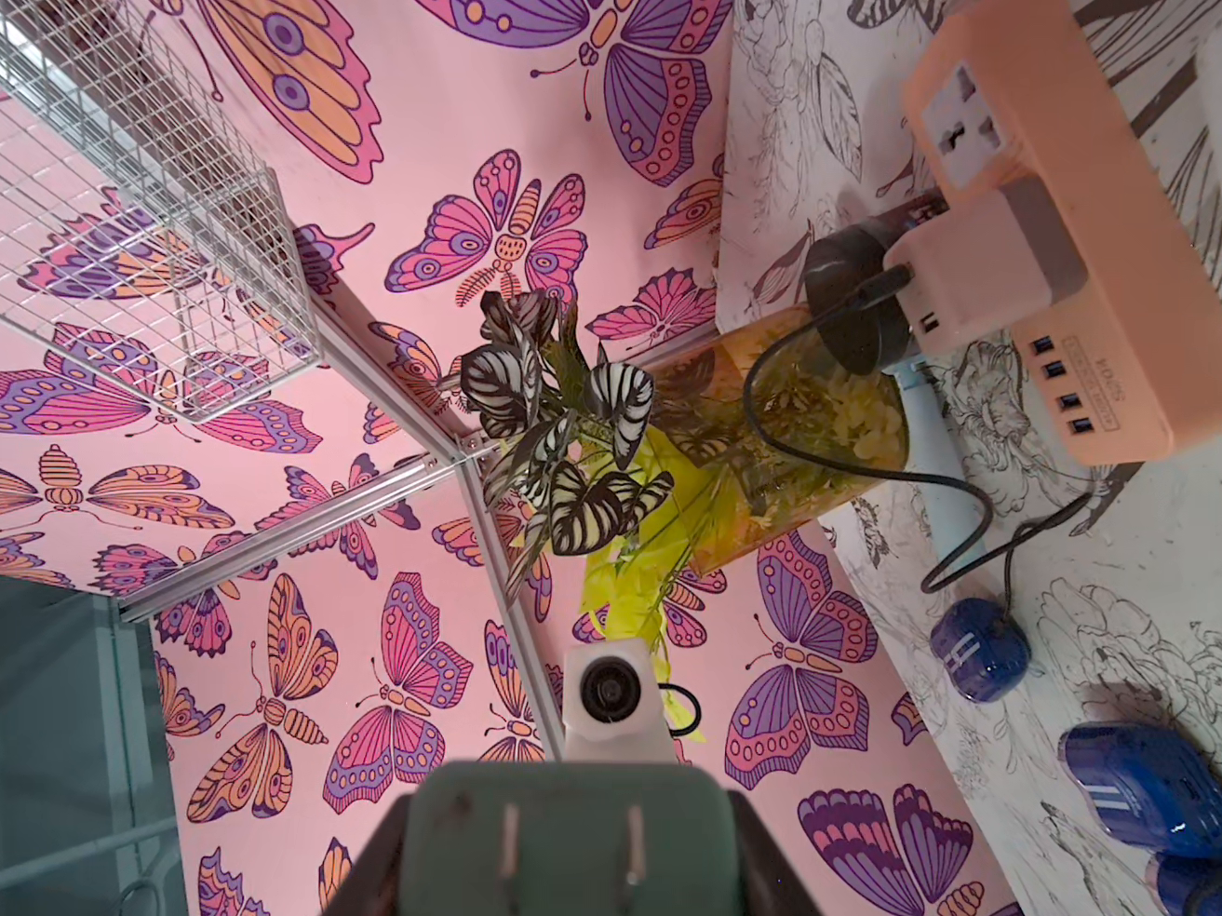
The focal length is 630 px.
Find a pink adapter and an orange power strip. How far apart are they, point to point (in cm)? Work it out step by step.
Pink adapter: pixel (986, 252), depth ≈ 20.6 cm
Orange power strip: pixel (1081, 214), depth ≈ 20.4 cm
Difference across the image ≈ 3.1 cm
Depth difference = 20.6 - 20.4 = 0.2 cm
Straight-line distance = sqrt(difference across the image^2 + depth difference^2) = sqrt(3.1^2 + 0.2^2) = 3.1 cm
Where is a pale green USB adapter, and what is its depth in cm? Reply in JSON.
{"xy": [570, 910], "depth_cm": 7.3}
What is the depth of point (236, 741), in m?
0.894
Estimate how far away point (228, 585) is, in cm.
95.8
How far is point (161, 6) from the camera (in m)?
0.353
